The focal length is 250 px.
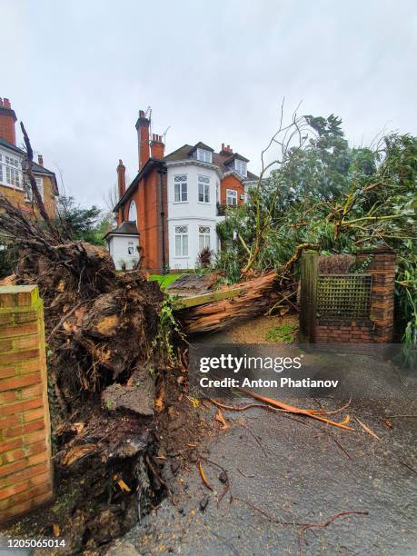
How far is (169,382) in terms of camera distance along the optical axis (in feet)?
10.2

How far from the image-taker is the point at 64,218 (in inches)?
154

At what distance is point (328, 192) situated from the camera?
6.82 meters

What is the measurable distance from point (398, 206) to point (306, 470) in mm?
5148

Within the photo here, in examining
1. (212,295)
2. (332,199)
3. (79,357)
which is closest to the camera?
(79,357)

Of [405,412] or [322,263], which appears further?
[322,263]

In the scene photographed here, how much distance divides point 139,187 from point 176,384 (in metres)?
19.7

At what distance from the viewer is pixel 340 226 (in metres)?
5.23

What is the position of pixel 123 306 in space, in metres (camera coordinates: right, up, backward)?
(-0.99, -0.33, -2.96)

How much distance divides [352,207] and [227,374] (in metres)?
4.59

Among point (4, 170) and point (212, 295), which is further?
point (4, 170)

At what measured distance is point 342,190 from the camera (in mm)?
6594

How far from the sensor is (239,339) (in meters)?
4.18

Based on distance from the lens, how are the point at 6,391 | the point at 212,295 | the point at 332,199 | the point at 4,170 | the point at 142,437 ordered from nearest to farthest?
the point at 6,391 < the point at 142,437 < the point at 212,295 < the point at 332,199 < the point at 4,170

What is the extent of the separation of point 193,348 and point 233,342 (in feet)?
2.24

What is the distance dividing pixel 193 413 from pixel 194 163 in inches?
683

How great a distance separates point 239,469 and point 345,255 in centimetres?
363

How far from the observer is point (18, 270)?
4504mm

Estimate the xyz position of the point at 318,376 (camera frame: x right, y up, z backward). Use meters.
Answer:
(1.54, -1.38, -3.57)

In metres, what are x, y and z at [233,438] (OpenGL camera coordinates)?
(0.24, -1.58, -2.52)

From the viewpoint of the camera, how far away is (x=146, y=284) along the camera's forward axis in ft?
11.3

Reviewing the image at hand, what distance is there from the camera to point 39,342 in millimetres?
1677

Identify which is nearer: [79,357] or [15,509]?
[15,509]
